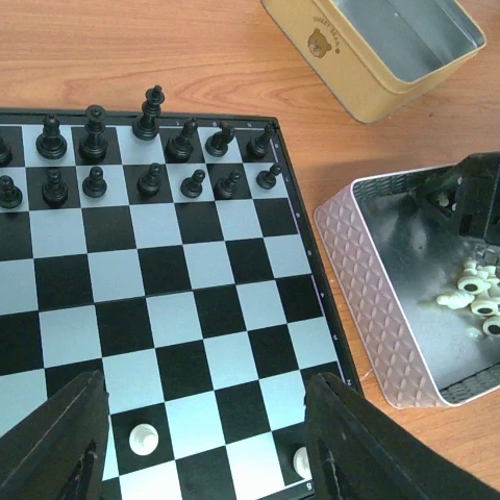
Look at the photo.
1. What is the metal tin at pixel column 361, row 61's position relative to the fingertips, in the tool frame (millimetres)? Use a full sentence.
Seen from the gripper's frame, the fingertips reach the metal tin at pixel column 361, row 61 by moving 141 mm right, 74 mm up and 339 mm forward.
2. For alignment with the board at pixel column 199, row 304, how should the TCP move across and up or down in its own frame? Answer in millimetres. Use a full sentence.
To center the board at pixel column 199, row 304 on the tool axis, the gripper moves 5 mm left and 71 mm down.
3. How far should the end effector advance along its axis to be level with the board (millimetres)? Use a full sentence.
The axial distance from the jaws to the board is 155 mm.
